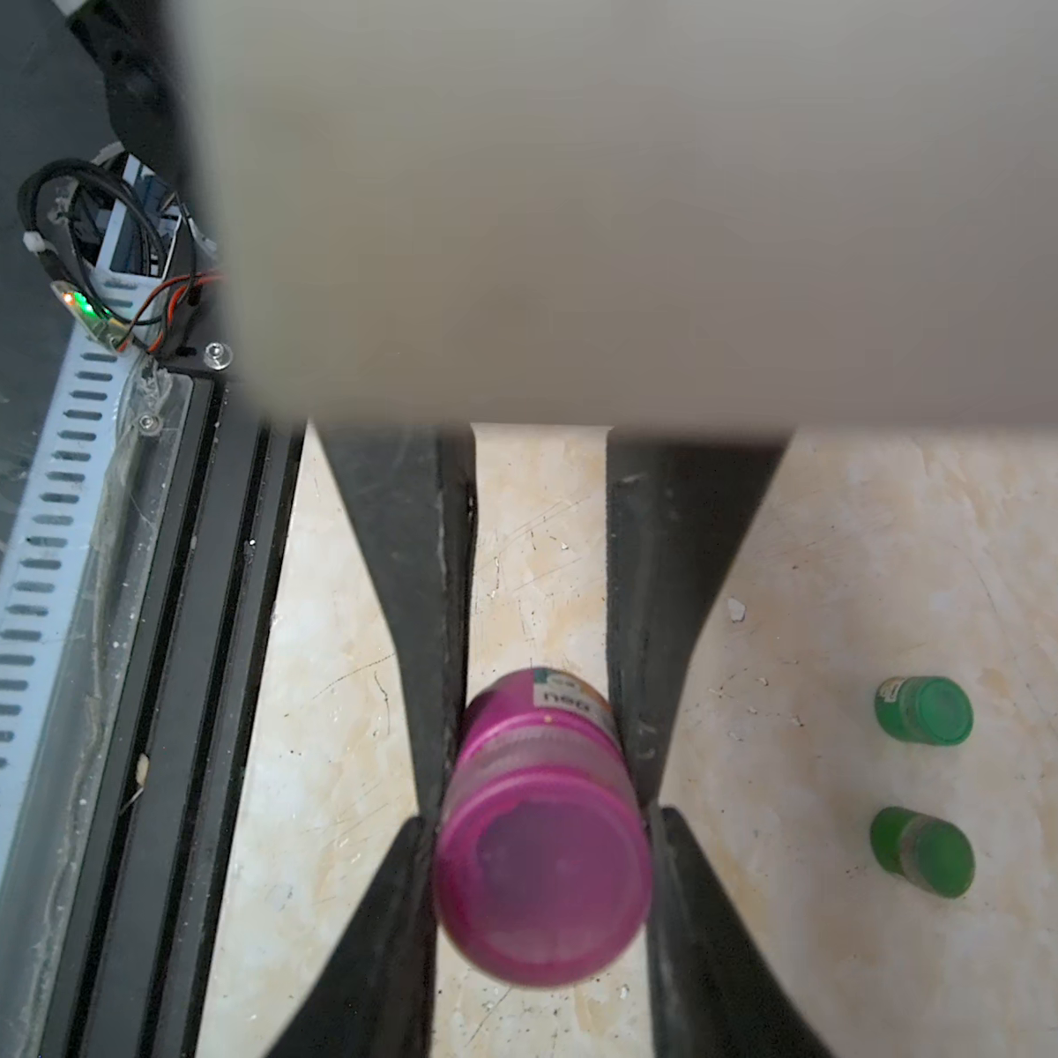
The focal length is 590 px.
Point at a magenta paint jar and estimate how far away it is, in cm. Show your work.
Location: (540, 875)
Edge pixels: (440, 827), (643, 827)
Size in pixels = 643 − 440 = 203 px
Real size ≈ 3.0 cm
Distance from the camera = focal length × real size / size in pixels = 590 × 3.0 / 203 = 8.7 cm
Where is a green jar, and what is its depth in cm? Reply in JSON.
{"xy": [921, 707], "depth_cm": 31.4}
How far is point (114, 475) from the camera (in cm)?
31.8
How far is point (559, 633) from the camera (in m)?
0.332
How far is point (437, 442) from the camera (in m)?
0.084
